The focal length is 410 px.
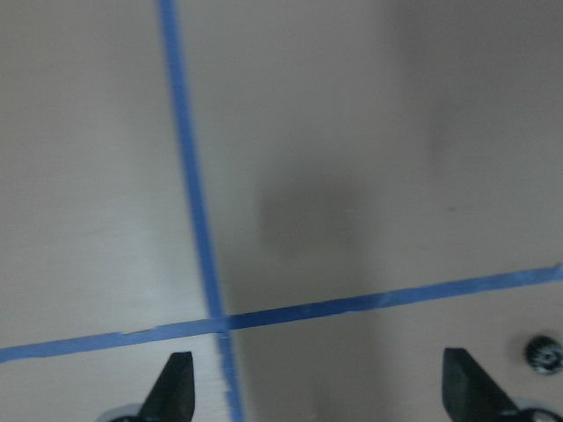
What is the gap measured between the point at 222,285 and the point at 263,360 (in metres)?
0.055

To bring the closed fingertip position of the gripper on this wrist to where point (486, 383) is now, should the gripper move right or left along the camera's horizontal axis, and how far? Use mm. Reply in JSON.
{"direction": "right", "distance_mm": 47}

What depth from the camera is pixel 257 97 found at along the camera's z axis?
227 millimetres

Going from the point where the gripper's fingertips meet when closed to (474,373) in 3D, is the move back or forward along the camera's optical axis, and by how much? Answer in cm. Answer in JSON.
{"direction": "back", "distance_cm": 3.5}

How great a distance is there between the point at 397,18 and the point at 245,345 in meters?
0.209

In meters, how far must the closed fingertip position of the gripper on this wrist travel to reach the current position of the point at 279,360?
0.101

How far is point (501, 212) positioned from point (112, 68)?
0.236 meters

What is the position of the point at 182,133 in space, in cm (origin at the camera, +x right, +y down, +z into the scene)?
(-5.8, -4.4, 23.1)

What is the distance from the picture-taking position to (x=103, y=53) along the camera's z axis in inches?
8.86

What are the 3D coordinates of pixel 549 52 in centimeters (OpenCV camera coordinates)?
(14.3, -8.6, 22.0)

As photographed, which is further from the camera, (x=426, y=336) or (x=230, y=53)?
(x=426, y=336)

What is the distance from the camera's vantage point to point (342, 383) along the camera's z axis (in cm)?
25.5

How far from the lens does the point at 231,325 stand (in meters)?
0.251

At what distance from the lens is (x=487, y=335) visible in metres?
0.248

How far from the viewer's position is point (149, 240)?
24.2cm

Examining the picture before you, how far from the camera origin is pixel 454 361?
135mm

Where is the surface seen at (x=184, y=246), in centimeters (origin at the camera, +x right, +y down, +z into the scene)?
(-6.0, 2.2, 24.3)

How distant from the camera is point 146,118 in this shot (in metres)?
0.231

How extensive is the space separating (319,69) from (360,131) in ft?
0.134

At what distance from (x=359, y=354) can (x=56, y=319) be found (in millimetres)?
189

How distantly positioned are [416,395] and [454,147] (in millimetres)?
155

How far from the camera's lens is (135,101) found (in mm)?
229

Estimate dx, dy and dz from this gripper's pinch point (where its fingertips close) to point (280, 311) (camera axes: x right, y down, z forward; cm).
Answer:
(-1.5, 0.4, 8.8)

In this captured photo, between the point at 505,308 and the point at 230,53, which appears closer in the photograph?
the point at 230,53

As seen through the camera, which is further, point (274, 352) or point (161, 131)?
point (274, 352)
